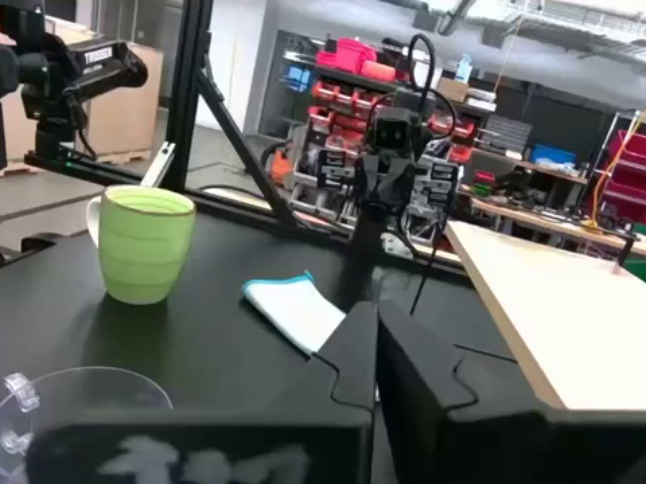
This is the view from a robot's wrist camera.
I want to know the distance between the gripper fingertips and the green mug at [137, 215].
35.8 cm

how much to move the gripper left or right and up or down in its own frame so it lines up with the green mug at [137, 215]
left by 19.5 cm, then down by 6.6 cm

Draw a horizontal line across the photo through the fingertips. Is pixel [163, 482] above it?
no

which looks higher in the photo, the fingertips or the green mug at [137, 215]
the green mug at [137, 215]

